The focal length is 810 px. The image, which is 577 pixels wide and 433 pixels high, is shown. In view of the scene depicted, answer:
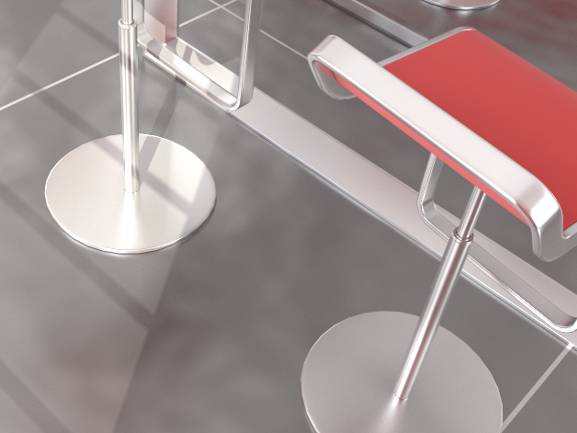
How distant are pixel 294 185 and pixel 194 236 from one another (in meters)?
0.32

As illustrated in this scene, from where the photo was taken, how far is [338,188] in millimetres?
2128

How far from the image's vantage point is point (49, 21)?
98.9 inches

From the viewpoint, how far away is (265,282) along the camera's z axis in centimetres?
188

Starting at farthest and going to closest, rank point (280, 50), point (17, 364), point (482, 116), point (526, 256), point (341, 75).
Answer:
point (280, 50)
point (526, 256)
point (17, 364)
point (482, 116)
point (341, 75)

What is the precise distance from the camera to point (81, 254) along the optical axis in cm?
187

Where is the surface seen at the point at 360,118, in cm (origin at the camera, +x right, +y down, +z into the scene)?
(21, -28, 235)

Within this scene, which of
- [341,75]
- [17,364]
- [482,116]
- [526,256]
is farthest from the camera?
[526,256]

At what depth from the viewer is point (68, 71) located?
2.35 meters

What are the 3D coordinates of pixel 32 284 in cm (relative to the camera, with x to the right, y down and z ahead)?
(-57, 15, 179)

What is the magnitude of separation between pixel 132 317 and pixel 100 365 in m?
0.14

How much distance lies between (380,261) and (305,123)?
48 cm

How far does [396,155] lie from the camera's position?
225cm

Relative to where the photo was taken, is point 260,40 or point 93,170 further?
point 260,40

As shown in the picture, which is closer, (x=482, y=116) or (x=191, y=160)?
(x=482, y=116)

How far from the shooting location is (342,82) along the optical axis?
1.16 meters

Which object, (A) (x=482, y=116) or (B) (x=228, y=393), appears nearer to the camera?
(A) (x=482, y=116)

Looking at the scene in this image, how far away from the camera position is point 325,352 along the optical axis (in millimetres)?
1744

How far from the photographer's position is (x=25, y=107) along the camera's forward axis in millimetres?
2212

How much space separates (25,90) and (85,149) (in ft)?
1.04

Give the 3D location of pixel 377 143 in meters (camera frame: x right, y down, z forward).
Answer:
(0.25, -0.20, 2.28)

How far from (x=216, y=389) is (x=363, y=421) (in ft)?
1.00

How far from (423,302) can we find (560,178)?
83cm
